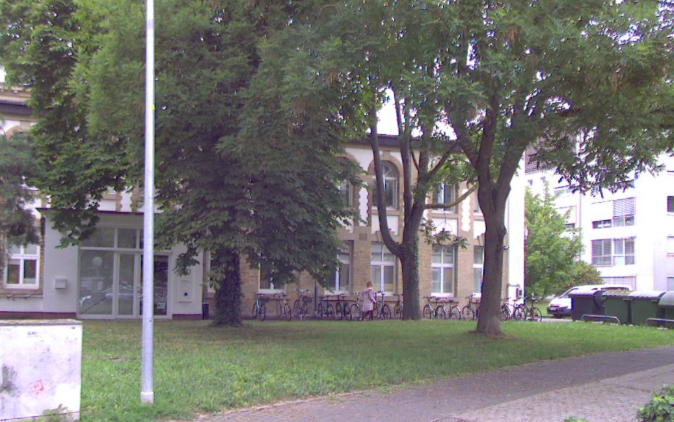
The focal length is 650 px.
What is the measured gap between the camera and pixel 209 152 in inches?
502

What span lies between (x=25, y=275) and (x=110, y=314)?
407cm

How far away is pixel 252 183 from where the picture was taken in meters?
12.7

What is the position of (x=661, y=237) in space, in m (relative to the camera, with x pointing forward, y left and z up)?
(52.30, -24.76, -2.08)

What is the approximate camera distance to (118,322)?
783 inches

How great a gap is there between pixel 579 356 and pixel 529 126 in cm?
438

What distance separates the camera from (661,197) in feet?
173

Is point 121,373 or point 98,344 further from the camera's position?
point 98,344

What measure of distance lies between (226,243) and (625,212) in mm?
49759

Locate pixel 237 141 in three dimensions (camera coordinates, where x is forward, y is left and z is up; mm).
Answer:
(12537, 1946, 1285)

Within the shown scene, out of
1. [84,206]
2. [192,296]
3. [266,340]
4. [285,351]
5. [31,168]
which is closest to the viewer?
[285,351]

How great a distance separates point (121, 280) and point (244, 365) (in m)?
16.4

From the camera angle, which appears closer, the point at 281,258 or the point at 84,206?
the point at 281,258

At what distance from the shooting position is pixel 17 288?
23038 millimetres

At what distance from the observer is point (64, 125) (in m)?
17.8

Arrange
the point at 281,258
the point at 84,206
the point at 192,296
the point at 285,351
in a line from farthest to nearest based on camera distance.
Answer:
the point at 192,296
the point at 84,206
the point at 281,258
the point at 285,351

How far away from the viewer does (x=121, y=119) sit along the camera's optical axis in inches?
486

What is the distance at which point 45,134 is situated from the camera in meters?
17.4

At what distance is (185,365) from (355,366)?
2530mm

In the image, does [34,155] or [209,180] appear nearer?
[209,180]

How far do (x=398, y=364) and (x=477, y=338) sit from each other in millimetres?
4800

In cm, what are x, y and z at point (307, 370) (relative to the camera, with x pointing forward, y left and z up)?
(913, 43, -220)

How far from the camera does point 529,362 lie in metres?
11.5
